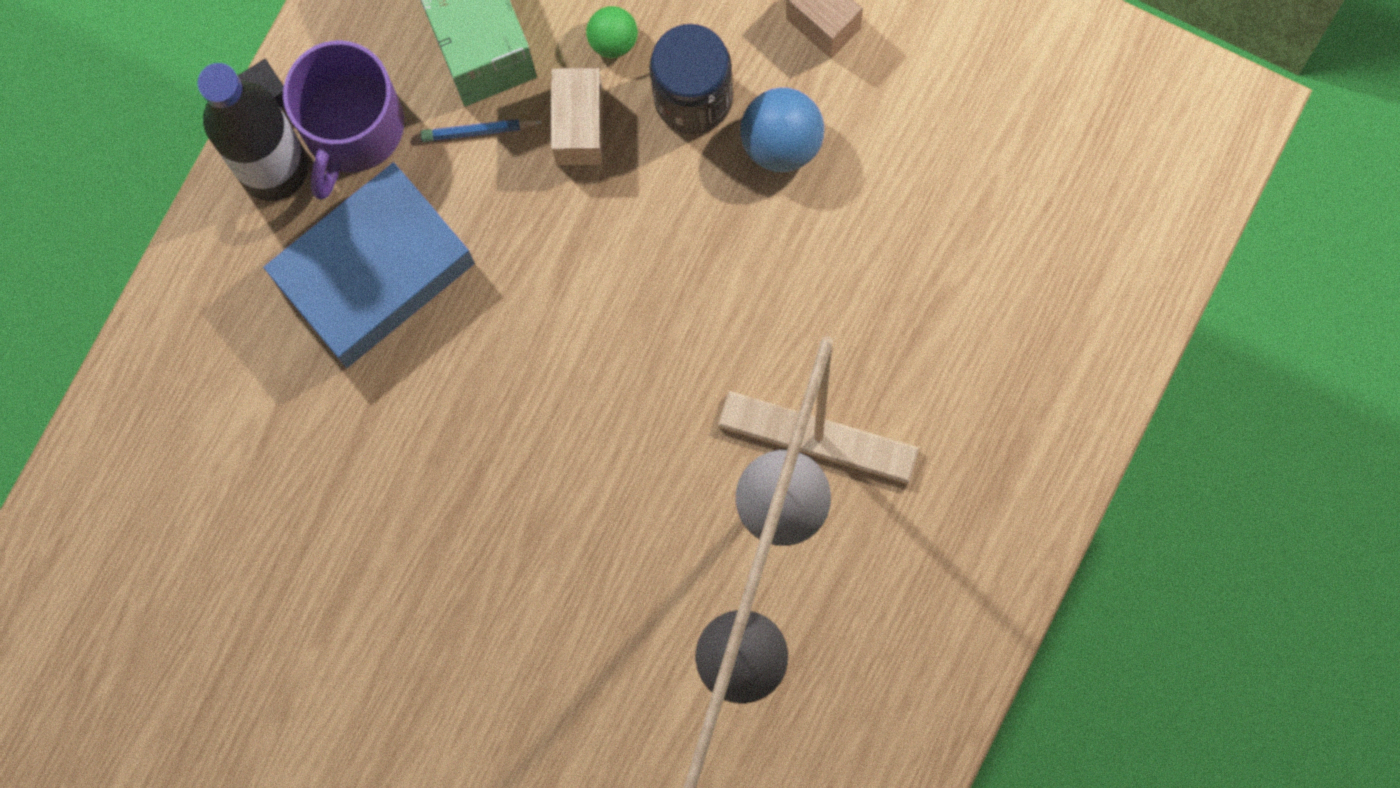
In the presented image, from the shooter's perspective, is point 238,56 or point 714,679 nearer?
point 714,679

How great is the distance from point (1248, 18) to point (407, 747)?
137.1 centimetres

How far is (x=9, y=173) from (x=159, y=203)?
0.176 metres

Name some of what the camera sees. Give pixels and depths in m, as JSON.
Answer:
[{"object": "ball", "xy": [797, 504], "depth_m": 1.905}, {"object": "jar", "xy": [691, 78], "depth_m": 2.199}]

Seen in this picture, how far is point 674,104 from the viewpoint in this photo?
2.218 m

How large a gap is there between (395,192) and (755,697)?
1.802 feet

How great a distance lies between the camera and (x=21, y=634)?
7.322 feet

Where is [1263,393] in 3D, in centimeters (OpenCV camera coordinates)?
(62.0, -0.1, 306.6)

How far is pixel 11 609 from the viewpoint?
2236 millimetres

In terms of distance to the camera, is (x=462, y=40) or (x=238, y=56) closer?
(x=462, y=40)

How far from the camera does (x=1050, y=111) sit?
2292 mm

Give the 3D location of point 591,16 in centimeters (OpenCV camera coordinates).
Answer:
(-8.9, -31.0, 228.7)

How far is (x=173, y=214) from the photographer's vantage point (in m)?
2.295

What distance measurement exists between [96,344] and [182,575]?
0.205 m

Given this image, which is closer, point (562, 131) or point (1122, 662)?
point (562, 131)

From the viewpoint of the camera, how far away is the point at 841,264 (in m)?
2.272

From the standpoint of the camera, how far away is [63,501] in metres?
2.252

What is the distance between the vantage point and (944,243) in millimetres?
2273
